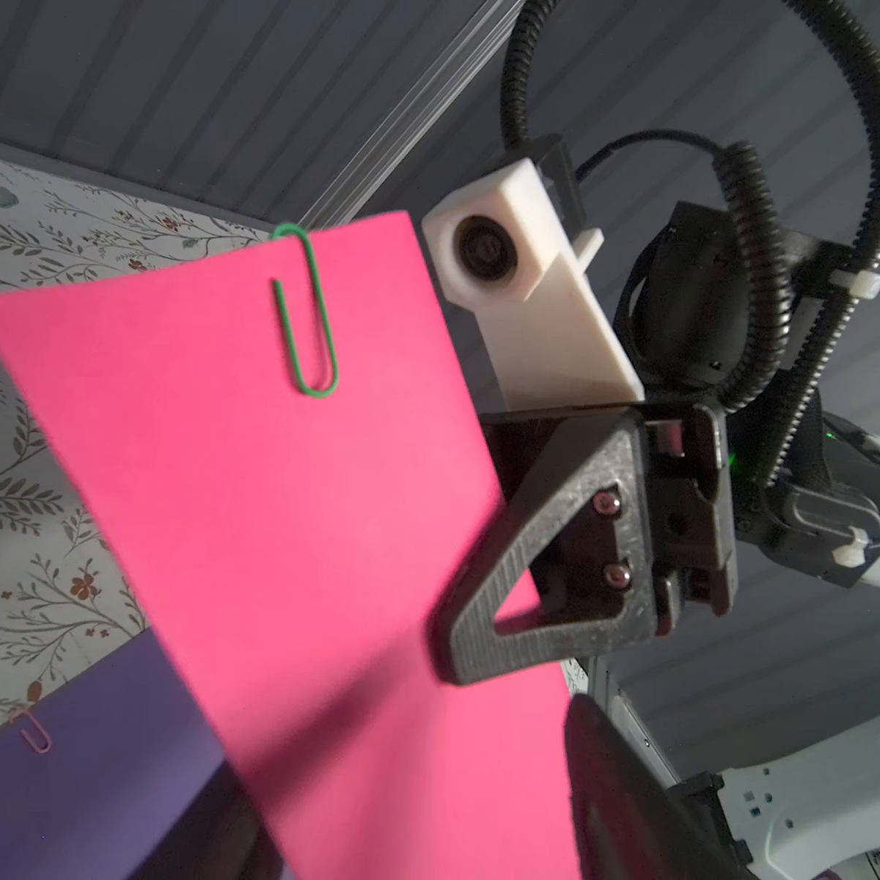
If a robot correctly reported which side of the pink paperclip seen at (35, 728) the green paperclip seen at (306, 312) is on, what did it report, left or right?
right
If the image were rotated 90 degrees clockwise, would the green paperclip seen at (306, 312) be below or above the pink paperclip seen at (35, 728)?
below
